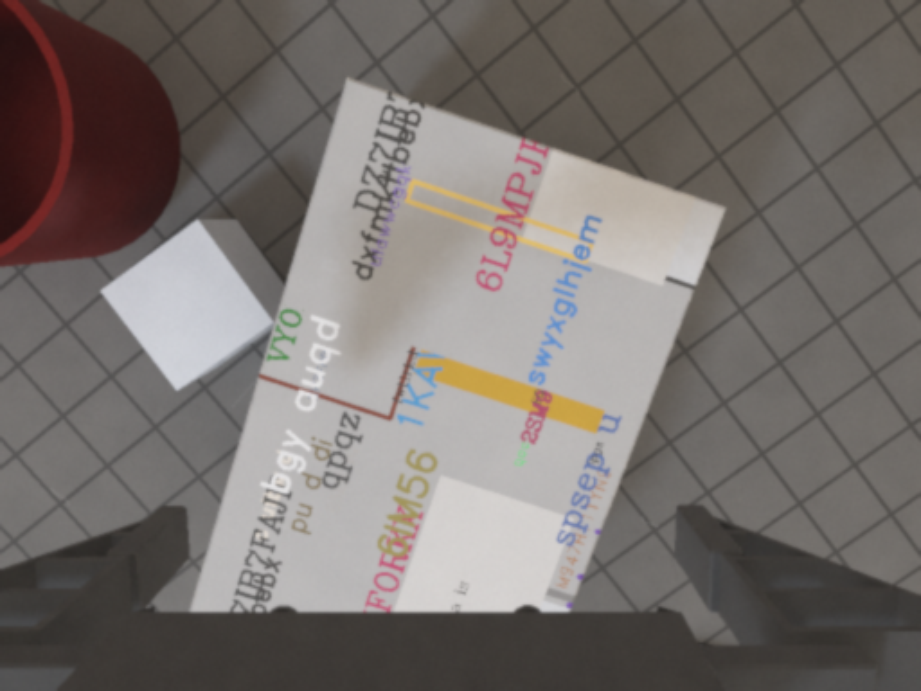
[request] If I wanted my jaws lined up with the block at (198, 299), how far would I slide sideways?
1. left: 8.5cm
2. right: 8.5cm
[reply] 1
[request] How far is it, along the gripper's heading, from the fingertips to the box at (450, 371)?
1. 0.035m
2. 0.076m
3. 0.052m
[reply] 3
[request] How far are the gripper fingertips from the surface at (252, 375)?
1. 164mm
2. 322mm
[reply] 1
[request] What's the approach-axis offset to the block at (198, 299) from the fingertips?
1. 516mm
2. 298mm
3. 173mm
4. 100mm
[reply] 4
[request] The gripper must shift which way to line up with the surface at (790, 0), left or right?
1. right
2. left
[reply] 1
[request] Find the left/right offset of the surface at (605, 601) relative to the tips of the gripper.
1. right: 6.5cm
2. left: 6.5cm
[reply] 1
